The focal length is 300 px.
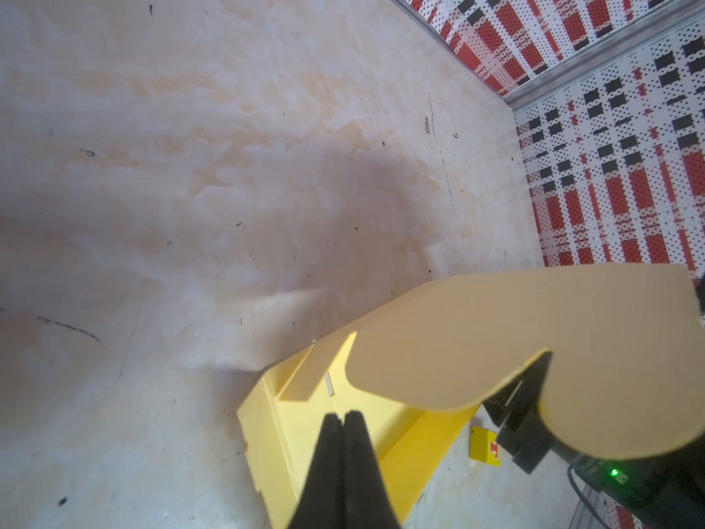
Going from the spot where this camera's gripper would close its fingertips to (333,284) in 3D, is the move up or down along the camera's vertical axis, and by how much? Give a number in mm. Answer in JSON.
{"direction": "up", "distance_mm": 35}

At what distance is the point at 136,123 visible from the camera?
0.156 metres

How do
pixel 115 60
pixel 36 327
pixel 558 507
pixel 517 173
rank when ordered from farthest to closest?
pixel 517 173, pixel 558 507, pixel 115 60, pixel 36 327

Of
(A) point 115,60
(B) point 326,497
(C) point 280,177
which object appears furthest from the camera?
(C) point 280,177

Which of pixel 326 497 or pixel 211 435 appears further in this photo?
pixel 211 435

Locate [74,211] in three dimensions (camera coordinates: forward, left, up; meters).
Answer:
(0.132, 0.128, 0.023)

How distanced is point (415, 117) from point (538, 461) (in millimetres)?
336

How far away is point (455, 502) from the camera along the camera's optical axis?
0.953ft

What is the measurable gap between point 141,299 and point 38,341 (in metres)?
0.038

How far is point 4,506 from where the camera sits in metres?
0.106

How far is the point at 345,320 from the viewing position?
0.233 m

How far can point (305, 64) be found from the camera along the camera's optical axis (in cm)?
25.0

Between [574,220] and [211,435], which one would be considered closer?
[211,435]

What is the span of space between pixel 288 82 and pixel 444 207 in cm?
22.7

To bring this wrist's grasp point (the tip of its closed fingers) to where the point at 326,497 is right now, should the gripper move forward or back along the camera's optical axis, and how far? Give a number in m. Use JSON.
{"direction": "back", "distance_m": 0.032}

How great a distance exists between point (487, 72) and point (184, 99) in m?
0.632

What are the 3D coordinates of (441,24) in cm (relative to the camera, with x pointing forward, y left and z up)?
(49.2, -14.6, 37.0)

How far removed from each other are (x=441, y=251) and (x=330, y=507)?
1.037ft

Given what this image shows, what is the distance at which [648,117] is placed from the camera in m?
0.560

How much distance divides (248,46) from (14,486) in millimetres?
255

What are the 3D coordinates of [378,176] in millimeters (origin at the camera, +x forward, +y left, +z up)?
(293, -25, 81)

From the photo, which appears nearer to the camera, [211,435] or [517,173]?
[211,435]

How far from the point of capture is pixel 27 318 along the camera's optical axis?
11.7cm

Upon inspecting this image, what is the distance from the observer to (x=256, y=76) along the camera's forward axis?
21.4cm

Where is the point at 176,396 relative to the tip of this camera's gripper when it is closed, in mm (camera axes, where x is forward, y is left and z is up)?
(54, 85, -13)

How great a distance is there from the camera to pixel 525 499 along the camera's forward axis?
0.389 m

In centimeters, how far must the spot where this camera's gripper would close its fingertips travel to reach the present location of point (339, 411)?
12.7
